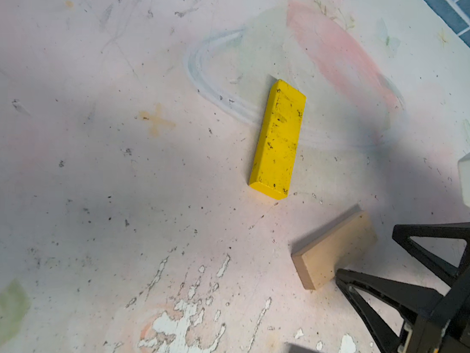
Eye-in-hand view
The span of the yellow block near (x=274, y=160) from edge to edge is 0.033 m.
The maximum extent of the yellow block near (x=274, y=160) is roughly 0.093 m.
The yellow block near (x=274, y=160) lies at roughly 0.226 m from the camera.
